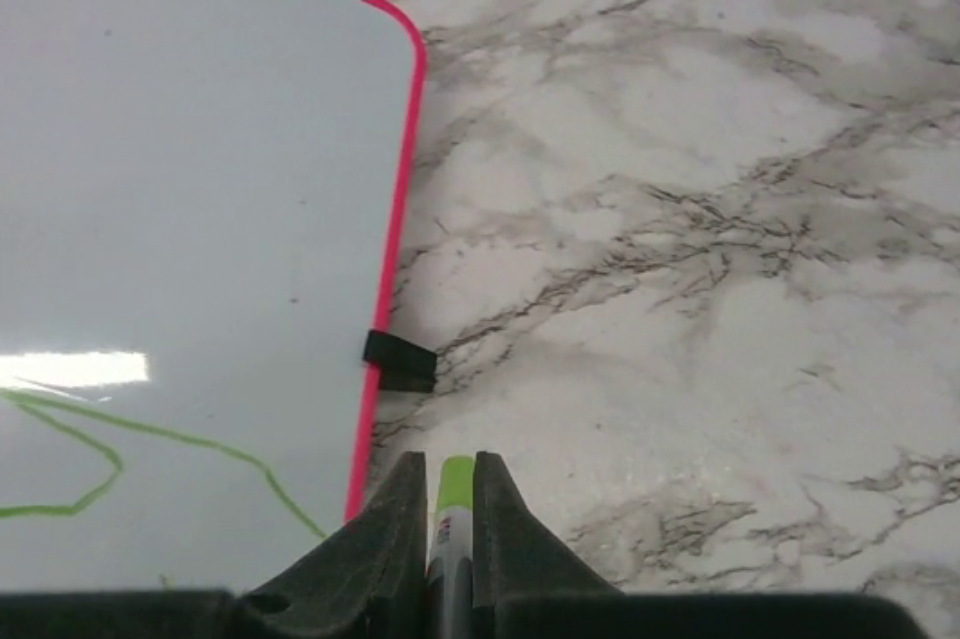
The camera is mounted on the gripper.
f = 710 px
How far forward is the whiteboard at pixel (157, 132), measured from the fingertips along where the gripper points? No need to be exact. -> The whiteboard at pixel (157, 132) is 6 inches ahead.
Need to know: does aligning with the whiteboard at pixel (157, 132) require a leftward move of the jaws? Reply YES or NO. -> YES
